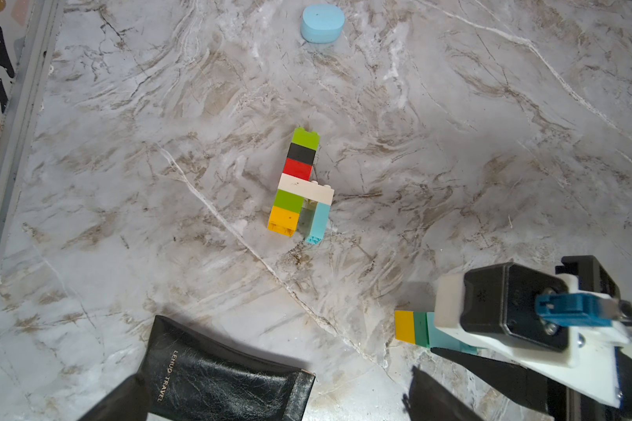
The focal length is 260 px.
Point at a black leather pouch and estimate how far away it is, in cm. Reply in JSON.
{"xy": [231, 394], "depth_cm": 26.8}
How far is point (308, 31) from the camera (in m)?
0.370
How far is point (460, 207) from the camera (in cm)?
35.7
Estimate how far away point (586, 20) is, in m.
0.452
